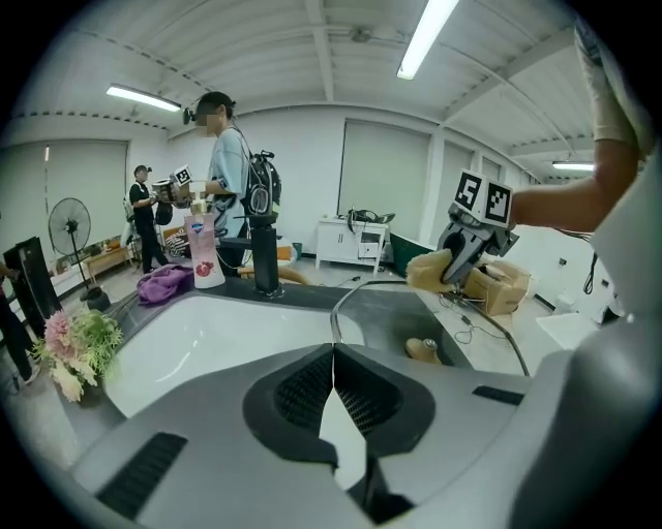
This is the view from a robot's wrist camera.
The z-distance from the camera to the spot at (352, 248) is 2.4 metres.
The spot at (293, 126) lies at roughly 2.2 metres from the camera.
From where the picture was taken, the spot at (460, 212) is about 0.2 metres away.
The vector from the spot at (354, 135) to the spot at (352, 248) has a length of 2.1 metres.
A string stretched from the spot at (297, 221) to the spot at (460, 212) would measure 2.8 metres.
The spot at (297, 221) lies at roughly 2.8 metres from the camera.
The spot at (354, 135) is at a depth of 2.3 metres.
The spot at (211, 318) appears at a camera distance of 0.3 metres.
